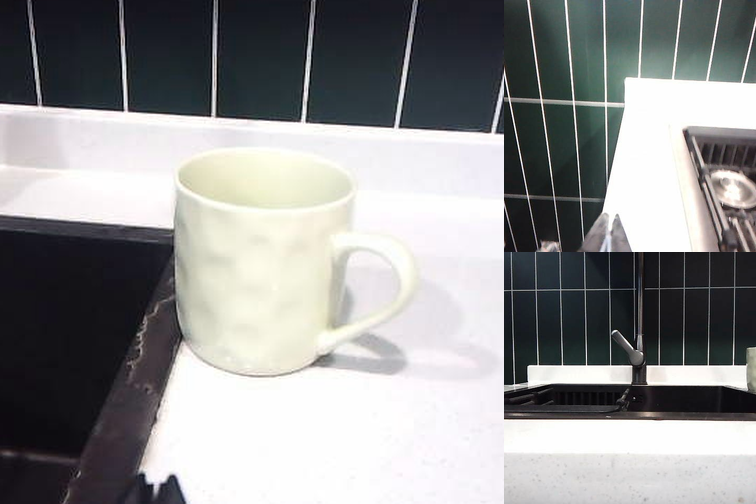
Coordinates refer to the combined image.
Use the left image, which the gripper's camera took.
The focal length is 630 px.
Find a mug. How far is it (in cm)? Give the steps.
Location: (265, 264)
Edge pixels: (175, 262), (414, 262)
Span in pixels = 414 - 175 = 239 px
True span ~ 11.1 cm
Depth = focal length * true span / span in pixels = 630 * 11.1 / 239 = 29.3 cm
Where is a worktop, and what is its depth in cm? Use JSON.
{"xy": [492, 439], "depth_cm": 27.8}
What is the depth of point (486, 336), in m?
0.351
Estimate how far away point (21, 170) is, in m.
0.572
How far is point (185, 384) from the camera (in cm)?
30.6
